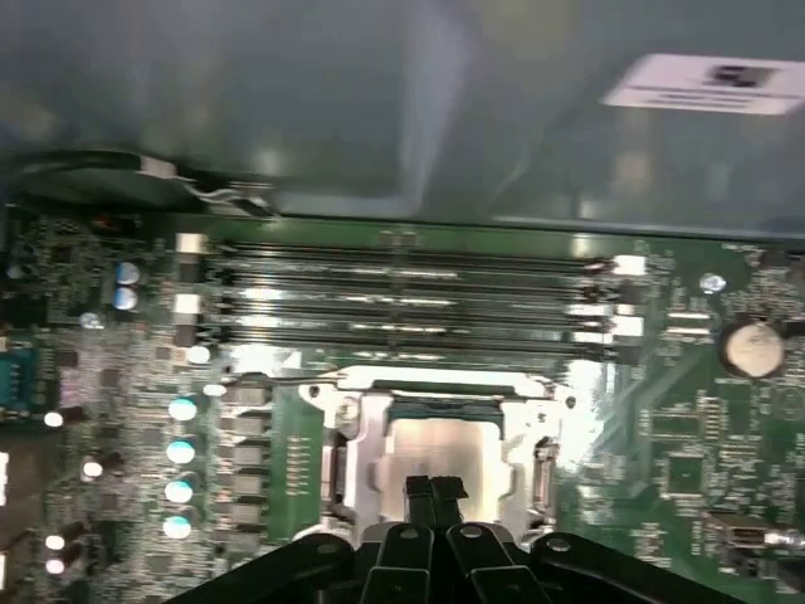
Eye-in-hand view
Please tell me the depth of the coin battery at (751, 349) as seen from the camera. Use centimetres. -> Approximately 18.1 centimetres.
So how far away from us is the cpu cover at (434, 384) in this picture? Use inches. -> Approximately 7.1 inches.
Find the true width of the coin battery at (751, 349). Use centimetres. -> Approximately 2.3 centimetres.
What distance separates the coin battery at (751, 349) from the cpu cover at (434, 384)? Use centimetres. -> Approximately 11.7 centimetres.
